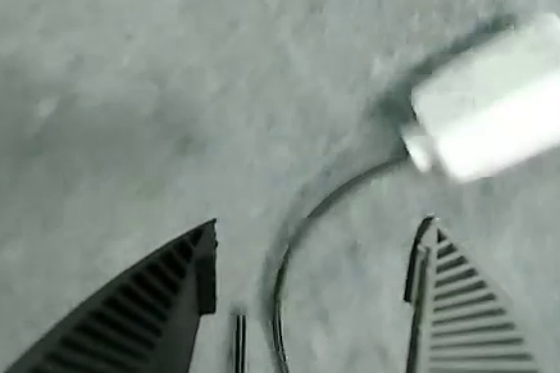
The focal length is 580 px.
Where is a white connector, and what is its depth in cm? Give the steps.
Position in the image: (510, 99)
Endpoints: (475, 49), (528, 157)
Apparent size = sqrt((528 - 475)**2 + (157 - 49)**2) = 120 px
True size ~ 3.8 cm
Distance = focal length * true size / apparent size = 580 * 3.8 / 120 = 18.4 cm
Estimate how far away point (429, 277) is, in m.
0.104
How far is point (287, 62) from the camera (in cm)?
20.1
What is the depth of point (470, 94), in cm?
18.5
